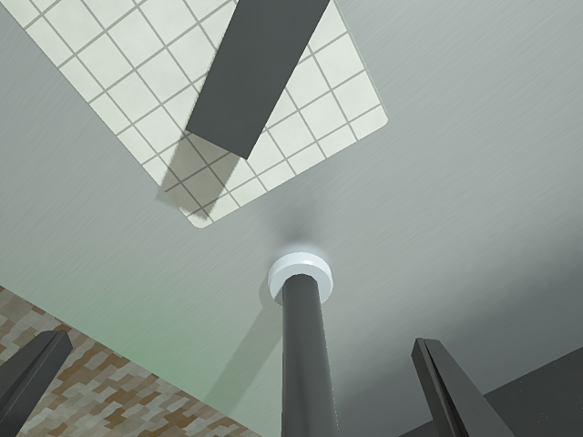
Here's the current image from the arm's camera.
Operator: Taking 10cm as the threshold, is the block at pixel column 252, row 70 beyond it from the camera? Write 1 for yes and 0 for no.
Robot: 1
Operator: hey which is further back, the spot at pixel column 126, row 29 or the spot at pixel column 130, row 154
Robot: The farther one is the spot at pixel column 130, row 154.
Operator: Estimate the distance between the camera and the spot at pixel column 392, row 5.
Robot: 35.2cm from the camera.
